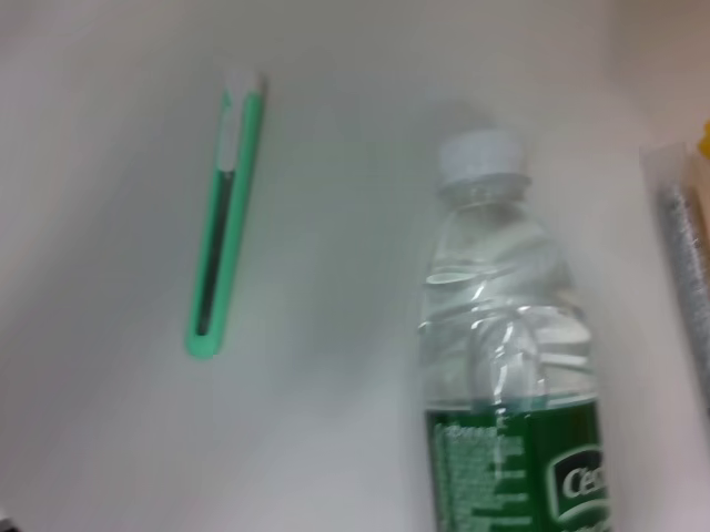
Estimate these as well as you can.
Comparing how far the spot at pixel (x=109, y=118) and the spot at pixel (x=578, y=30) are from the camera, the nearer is the spot at pixel (x=578, y=30).
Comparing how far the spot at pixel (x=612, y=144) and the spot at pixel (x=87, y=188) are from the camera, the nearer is the spot at pixel (x=612, y=144).
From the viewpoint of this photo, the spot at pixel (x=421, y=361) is 26.4 centimeters away.
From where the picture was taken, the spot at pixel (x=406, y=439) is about 27.0 centimeters away.
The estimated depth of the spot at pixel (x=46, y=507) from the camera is 30.3 centimeters.
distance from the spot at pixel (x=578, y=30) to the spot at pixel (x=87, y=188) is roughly 22.6 centimeters
